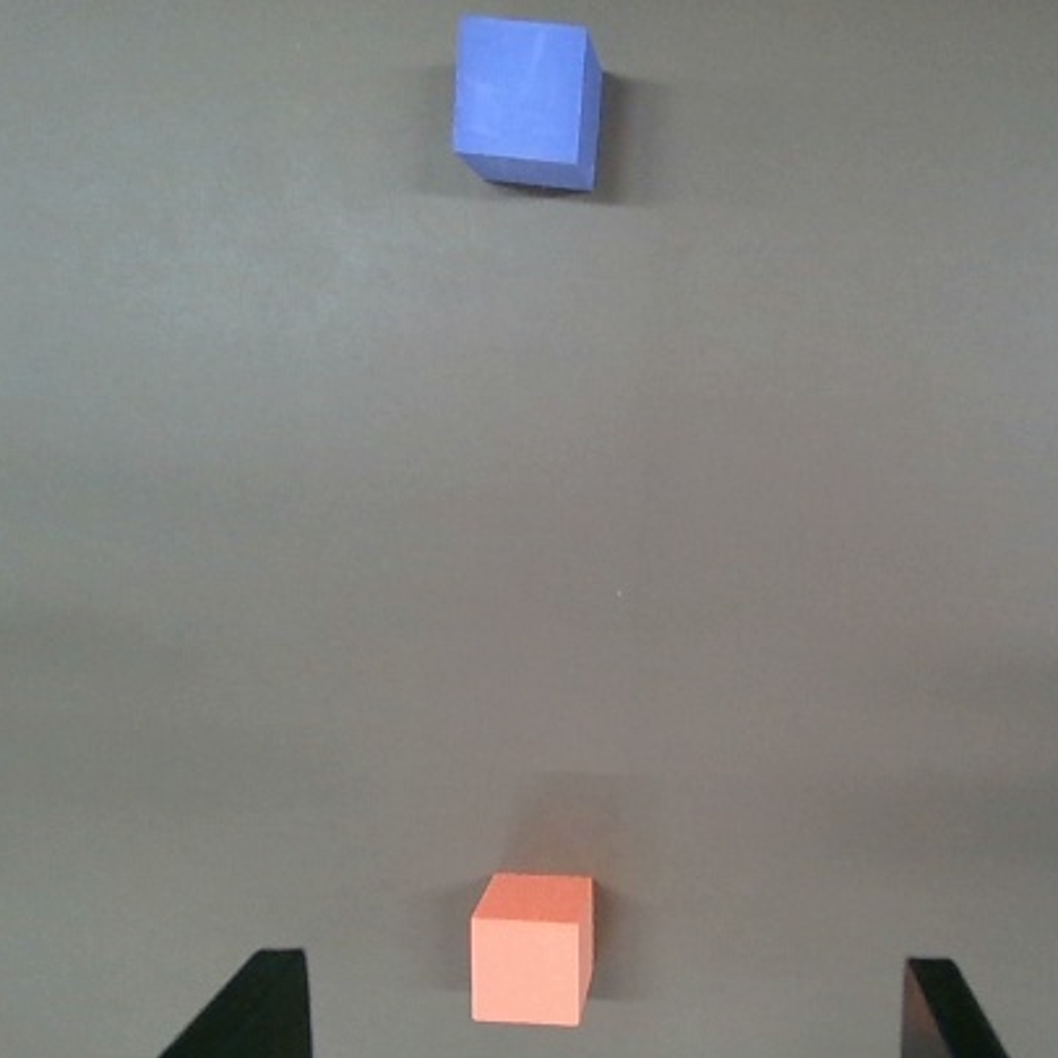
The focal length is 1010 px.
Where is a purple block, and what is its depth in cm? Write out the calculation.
Pixel: (525, 102)
Edge pixels: (455, 98), (600, 109)
Apparent size = sqrt((600 - 455)**2 + (109 - 98)**2) = 145 px
Actual size ~ 6.9 cm
Distance = focal length * actual size / apparent size = 1010 * 6.9 / 145 = 48.1 cm
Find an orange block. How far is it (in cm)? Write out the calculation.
Pixel: (532, 952)
Edge pixels: (528, 1026), (535, 875)
Apparent size = sqrt((535 - 528)**2 + (1026 - 875)**2) = 151 px
Actual size ~ 8.3 cm
Distance = focal length * actual size / apparent size = 1010 * 8.3 / 151 = 55.5 cm
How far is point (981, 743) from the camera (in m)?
0.577
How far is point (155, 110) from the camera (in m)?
0.523
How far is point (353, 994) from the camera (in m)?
0.623
